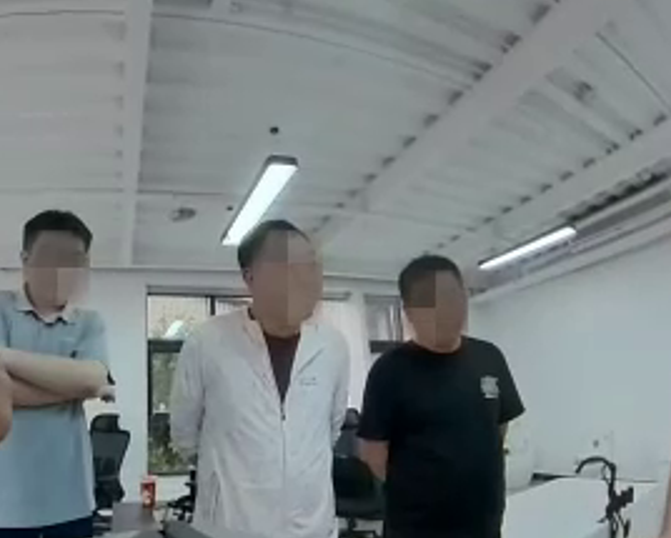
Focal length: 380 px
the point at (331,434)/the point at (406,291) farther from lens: the point at (406,291)
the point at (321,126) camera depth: 7.8 feet
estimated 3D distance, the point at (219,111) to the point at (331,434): 5.9 feet
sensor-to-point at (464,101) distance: 7.7 feet
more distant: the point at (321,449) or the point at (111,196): the point at (111,196)
